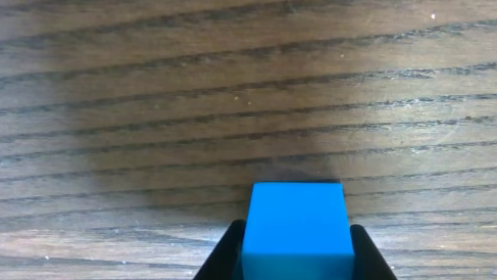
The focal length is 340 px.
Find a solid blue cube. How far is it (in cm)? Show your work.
Position in the image: (298, 249)
Edges: (243, 251), (353, 251)
Span in pixels = 353 − 243 = 110 px
Physical span ≈ 2.4 cm
Depth = focal length × physical span ÷ span in pixels = 340 × 2.4 ÷ 110 = 7.4 cm
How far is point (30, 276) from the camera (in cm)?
11.5
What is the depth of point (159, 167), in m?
0.095
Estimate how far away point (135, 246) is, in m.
0.110
